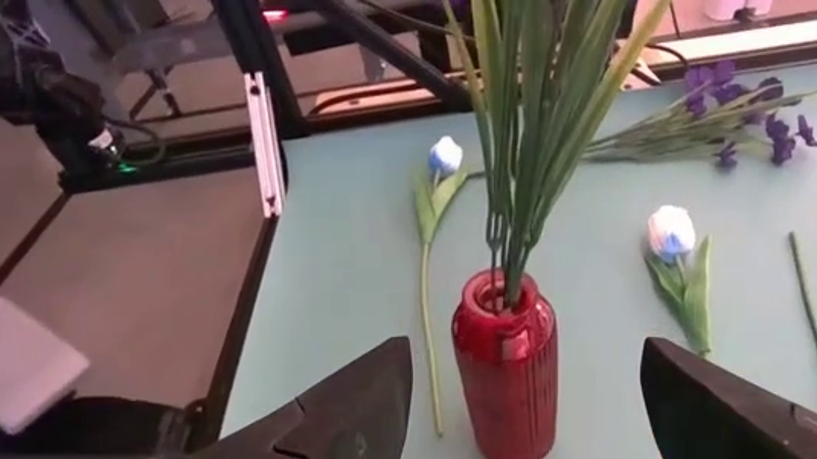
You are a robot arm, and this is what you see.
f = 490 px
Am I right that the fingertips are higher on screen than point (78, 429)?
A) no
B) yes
B
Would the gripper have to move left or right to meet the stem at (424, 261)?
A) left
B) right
A
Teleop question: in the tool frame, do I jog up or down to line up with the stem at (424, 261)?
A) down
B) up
A
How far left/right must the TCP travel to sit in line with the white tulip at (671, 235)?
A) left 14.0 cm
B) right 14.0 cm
B
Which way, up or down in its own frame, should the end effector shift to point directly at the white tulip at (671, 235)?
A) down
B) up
A
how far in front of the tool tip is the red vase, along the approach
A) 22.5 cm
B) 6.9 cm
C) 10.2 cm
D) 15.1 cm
C
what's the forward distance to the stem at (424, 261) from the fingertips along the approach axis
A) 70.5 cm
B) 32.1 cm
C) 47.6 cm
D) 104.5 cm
B
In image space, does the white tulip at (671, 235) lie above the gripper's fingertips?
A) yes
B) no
A
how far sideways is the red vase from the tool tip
Left 0.1 cm.
